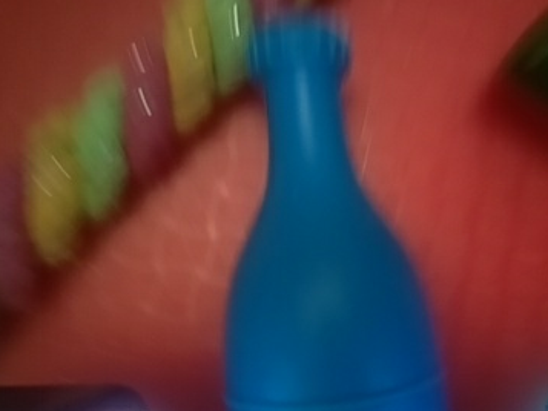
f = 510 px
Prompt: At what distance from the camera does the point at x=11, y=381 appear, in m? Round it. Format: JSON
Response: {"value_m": 0.09}

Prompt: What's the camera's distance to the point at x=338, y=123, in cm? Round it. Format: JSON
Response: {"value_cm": 8}

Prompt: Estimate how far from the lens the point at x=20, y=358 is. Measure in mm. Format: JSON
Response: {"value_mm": 92}

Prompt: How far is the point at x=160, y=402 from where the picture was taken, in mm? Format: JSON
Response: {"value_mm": 91}

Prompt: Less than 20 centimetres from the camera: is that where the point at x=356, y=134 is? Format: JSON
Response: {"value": true}

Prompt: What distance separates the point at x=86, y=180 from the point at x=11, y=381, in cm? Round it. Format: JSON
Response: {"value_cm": 4}

